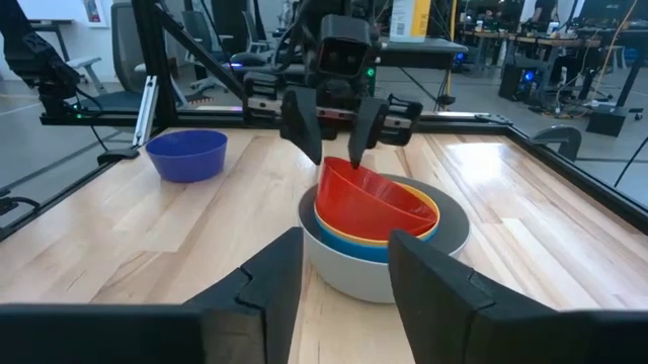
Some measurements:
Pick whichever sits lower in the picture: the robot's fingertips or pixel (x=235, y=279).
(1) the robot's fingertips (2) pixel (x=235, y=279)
(2)
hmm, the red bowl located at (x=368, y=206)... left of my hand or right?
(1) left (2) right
(2)
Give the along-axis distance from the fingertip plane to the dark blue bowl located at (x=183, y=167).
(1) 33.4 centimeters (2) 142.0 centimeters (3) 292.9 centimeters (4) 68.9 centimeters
(1)
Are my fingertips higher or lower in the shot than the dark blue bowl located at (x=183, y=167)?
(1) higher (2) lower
(2)
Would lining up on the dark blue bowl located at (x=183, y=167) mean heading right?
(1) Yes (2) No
(2)
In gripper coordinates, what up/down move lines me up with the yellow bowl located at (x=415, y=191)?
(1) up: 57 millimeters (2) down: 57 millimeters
(2)
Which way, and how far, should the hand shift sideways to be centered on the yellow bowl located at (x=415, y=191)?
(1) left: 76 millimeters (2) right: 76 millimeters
(2)
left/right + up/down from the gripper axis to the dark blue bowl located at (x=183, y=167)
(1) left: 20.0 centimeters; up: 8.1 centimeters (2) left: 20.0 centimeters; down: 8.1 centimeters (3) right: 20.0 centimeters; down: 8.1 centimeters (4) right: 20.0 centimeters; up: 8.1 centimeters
(2)
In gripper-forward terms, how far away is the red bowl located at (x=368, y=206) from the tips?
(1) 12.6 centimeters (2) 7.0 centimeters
(1)
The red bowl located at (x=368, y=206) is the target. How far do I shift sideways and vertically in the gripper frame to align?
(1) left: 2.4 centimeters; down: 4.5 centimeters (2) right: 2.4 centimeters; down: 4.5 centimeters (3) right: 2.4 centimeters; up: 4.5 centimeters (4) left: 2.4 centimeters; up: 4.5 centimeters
(2)
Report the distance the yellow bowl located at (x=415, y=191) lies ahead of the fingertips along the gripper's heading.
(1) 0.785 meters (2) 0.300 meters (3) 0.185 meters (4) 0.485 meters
(3)
